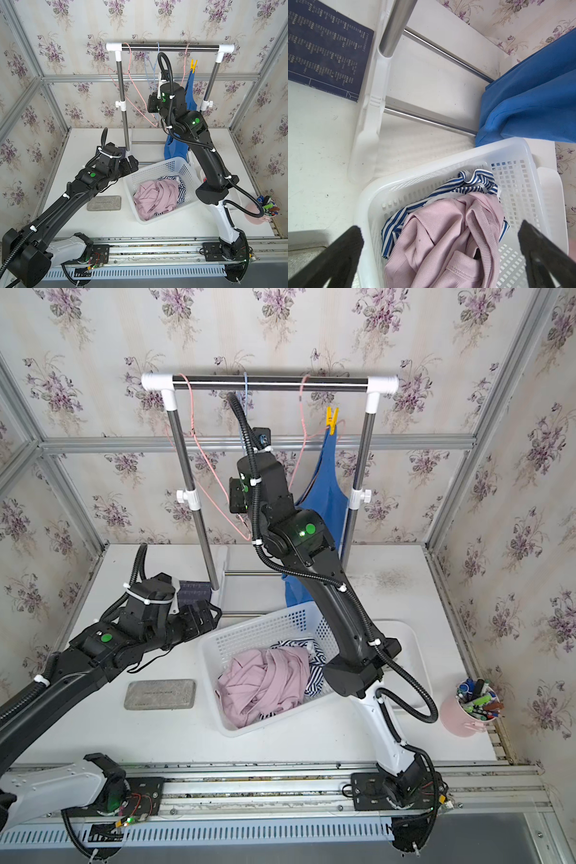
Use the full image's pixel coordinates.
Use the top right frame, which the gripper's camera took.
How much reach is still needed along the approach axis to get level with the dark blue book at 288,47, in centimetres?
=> Approx. 20 centimetres.
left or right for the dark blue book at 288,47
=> Hmm, left.
